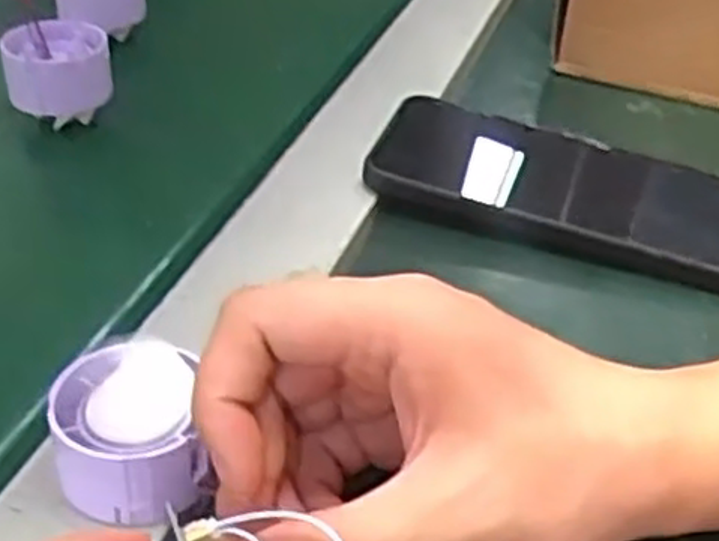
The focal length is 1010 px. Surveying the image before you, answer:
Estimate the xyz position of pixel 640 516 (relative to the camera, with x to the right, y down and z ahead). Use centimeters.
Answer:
(7.1, 6.2, 25.5)

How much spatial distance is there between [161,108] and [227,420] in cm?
137.2

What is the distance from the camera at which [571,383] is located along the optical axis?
26.2 centimetres

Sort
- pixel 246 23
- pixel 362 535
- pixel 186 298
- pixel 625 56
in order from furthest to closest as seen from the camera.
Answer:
1. pixel 246 23
2. pixel 625 56
3. pixel 186 298
4. pixel 362 535

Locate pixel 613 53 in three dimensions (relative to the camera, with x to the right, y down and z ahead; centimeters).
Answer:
(13.3, -11.4, 52.1)

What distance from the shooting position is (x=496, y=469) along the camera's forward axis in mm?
249

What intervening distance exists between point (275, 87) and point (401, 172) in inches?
50.72

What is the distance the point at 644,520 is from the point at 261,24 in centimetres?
138.7

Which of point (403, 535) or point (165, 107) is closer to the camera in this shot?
point (403, 535)

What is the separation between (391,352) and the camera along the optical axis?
252 millimetres

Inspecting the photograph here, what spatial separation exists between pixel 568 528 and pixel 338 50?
4.939ft

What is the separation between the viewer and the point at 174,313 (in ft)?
1.187

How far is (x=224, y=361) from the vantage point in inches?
10.00

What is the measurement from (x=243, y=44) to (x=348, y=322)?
1376 mm

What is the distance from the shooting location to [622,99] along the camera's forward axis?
529 mm

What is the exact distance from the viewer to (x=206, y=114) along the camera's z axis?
1.626 metres

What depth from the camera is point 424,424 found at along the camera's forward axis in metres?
0.256

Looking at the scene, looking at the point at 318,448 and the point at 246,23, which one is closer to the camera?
the point at 318,448

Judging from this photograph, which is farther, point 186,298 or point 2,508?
point 186,298

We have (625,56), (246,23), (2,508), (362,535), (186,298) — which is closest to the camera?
(362,535)

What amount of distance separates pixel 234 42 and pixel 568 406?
4.497 feet

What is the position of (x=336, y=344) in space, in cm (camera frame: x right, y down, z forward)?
(-0.6, 1.9, 25.4)

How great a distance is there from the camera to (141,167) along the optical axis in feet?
5.252
